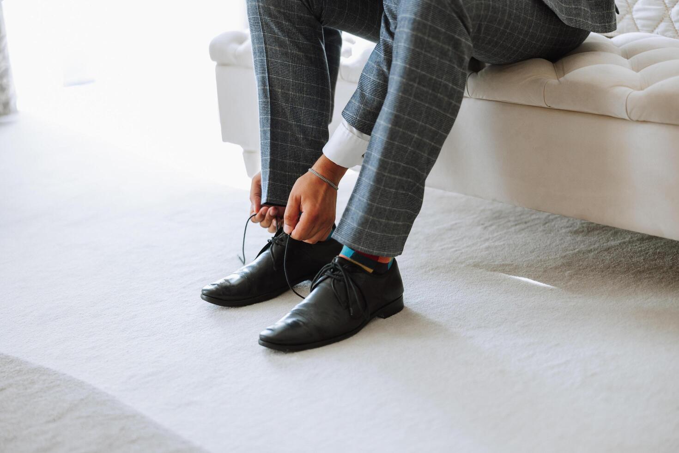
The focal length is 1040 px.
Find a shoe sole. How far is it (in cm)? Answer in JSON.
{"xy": [378, 313], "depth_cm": 191.7}
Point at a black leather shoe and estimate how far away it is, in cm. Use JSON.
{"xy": [271, 272], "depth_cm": 203.0}
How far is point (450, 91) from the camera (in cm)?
177.1
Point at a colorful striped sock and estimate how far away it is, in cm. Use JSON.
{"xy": [367, 260], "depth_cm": 188.9}
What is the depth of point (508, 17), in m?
1.887
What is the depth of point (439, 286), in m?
2.081
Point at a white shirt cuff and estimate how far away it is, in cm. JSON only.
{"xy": [346, 145], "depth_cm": 188.0}
